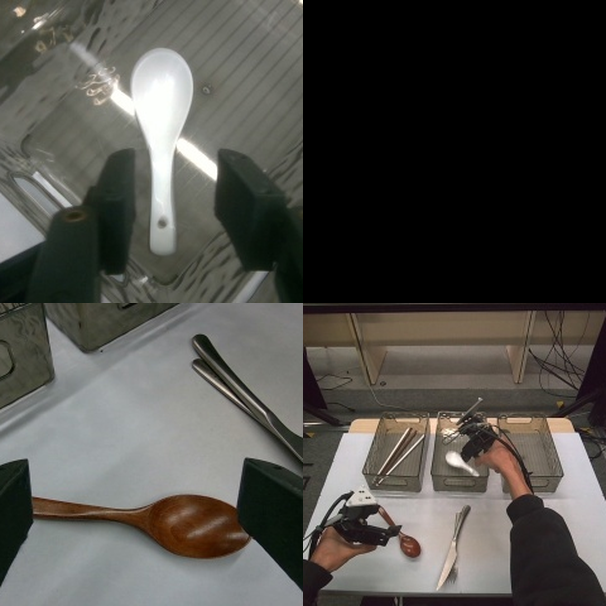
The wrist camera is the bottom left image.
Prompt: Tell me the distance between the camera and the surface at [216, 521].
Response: 184mm.

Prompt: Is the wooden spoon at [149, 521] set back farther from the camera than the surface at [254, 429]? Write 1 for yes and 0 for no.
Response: 0

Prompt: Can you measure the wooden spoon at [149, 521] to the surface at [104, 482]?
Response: 44mm.

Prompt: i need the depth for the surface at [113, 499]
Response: 192mm.

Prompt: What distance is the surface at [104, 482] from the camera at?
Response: 196mm.

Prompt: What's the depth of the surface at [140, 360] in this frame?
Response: 253mm.

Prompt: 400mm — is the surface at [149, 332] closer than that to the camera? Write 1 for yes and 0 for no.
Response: 1

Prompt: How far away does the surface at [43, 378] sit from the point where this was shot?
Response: 214mm.

